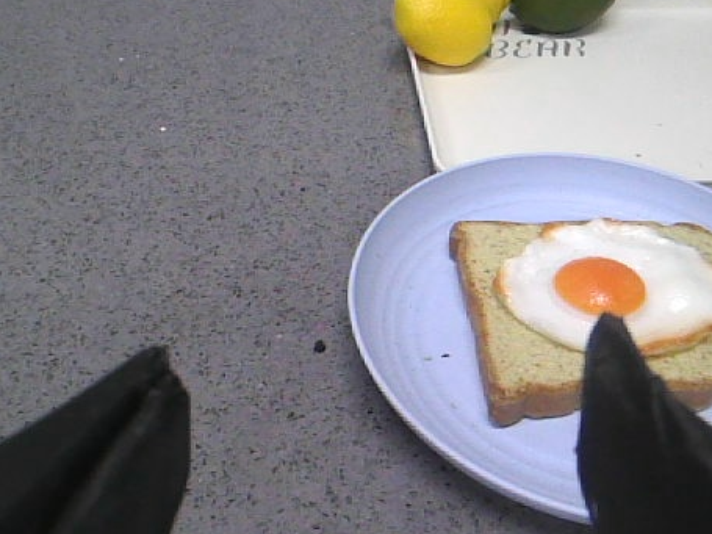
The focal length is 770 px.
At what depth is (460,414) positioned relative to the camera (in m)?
0.326

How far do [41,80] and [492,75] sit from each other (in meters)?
0.317

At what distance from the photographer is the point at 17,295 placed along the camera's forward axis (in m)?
0.388

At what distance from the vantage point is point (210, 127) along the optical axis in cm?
50.1

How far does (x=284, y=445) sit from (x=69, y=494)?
0.809 ft

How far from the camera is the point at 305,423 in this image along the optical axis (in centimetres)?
33.0

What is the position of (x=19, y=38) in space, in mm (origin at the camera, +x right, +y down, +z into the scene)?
(-253, -173, 593)

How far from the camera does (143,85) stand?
542mm

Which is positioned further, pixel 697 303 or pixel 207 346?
pixel 207 346

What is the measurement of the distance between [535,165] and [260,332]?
18.0cm

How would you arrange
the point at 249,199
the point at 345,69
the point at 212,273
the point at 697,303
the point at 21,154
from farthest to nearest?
the point at 345,69, the point at 21,154, the point at 249,199, the point at 212,273, the point at 697,303

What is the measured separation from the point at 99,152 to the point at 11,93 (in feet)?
0.338

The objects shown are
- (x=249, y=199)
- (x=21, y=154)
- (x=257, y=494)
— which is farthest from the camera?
(x=21, y=154)

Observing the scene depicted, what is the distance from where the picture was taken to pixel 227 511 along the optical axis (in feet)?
0.989

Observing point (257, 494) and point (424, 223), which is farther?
point (424, 223)

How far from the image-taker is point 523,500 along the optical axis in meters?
0.275

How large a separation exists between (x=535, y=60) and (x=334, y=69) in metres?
0.153

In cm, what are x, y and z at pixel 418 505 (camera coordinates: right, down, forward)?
(2.5, 9.2, 30.3)

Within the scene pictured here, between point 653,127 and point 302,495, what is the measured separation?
0.346 meters

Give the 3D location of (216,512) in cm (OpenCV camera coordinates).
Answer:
(-5.3, 9.3, 30.1)

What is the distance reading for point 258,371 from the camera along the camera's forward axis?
351 mm

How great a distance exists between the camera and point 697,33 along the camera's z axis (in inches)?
23.88

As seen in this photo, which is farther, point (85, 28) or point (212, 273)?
point (85, 28)
